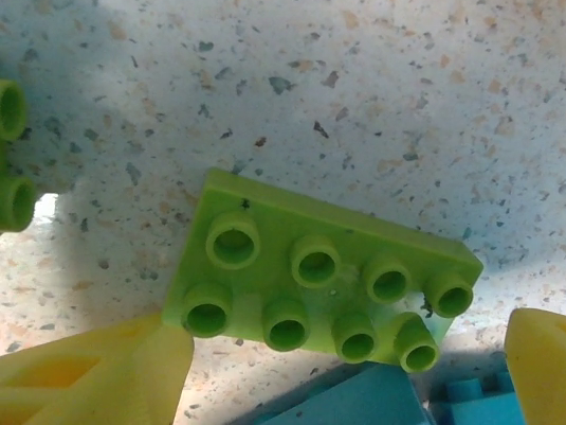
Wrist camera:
The end effector points straight at the blue brick seen at (370,404) after shifting 6 millimetres to the right and 18 millimetres down.
The arm's lateral step to align the jaws with the green eight-stud brick seen at (317,282) is 6 millimetres to the left.
